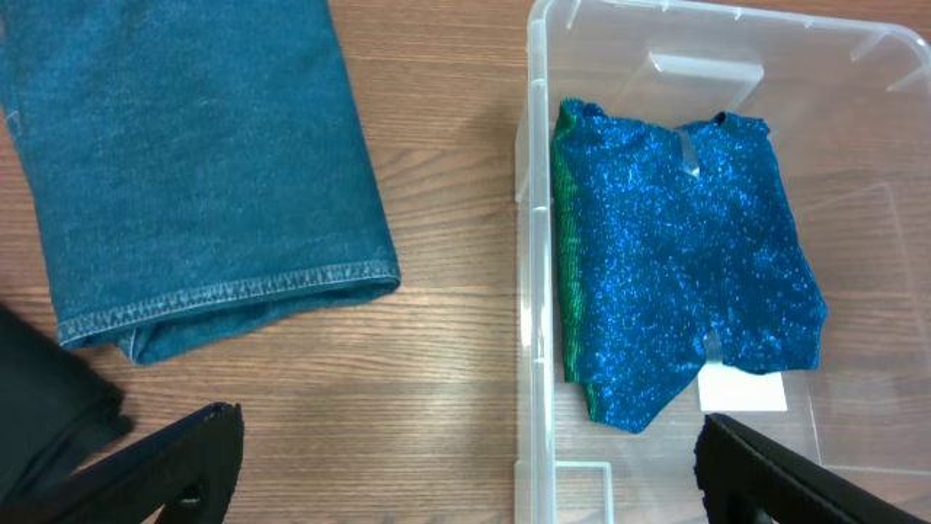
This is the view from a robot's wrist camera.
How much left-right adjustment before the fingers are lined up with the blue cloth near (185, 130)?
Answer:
For the blue cloth near (185, 130): 196 mm left.
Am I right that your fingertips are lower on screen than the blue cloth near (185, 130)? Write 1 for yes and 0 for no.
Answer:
1.
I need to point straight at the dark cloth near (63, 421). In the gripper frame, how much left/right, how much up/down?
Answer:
Move 252 mm left and 144 mm down.
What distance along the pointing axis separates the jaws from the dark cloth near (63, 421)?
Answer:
147 mm from the fingertips.
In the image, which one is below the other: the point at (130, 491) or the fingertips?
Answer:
In the image, the point at (130, 491) is below the fingertips.
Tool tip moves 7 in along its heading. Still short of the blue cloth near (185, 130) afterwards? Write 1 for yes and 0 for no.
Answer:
1
